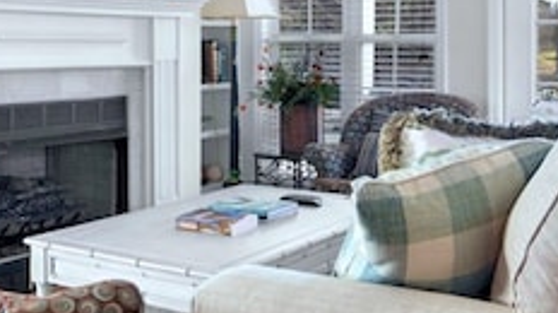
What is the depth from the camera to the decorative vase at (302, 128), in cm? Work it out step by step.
Edge pixels: (300, 104), (299, 157)
True size across the line of sight ≈ 32.9 cm
Apparent size = √((300 − 299)² + (157 − 104)²) = 53 px
Focal length ≈ 890 px
Depth = focal length × true size ÷ apparent size = 890 × 32.9 ÷ 53 = 552.5 cm
